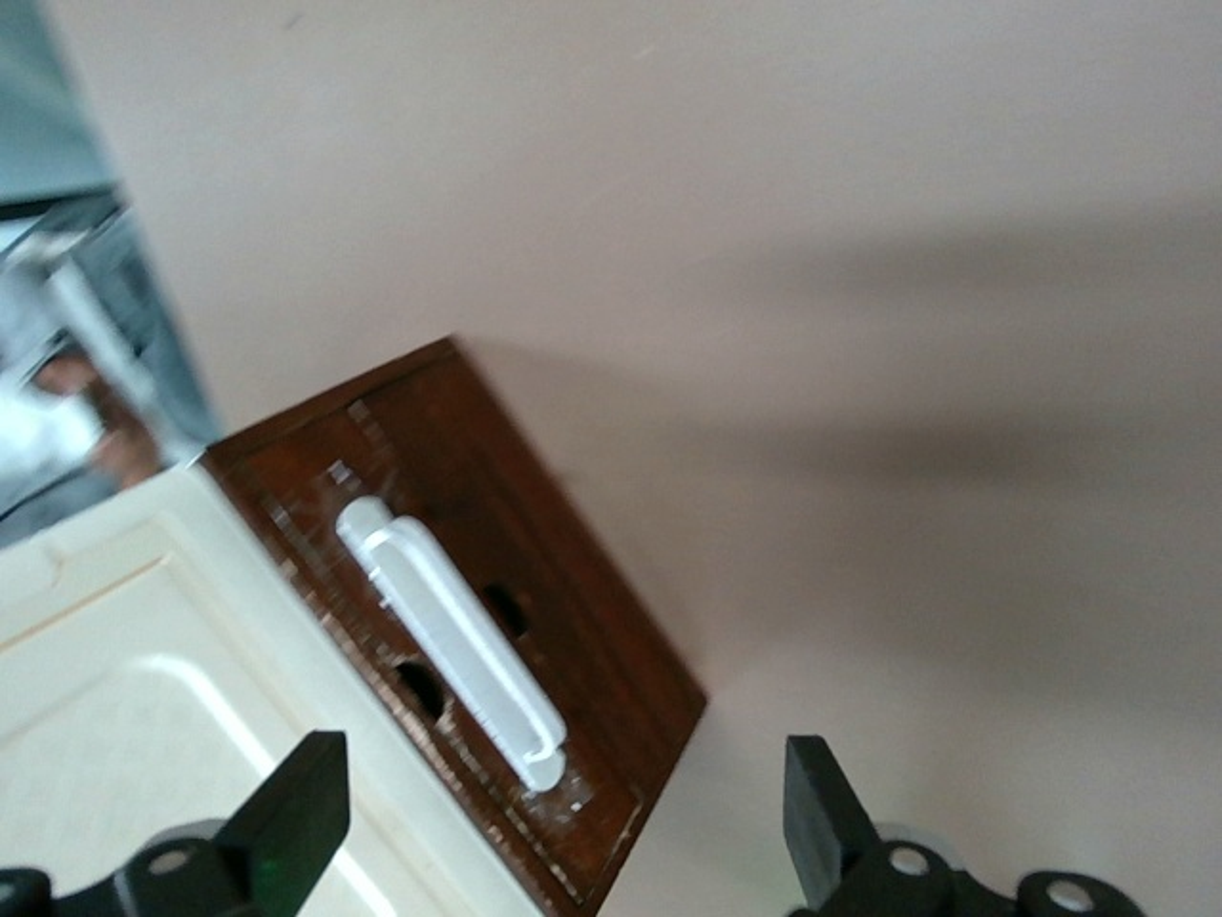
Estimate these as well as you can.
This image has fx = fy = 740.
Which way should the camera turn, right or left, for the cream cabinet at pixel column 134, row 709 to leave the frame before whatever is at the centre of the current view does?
right

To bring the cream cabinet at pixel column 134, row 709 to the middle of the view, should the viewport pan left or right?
left

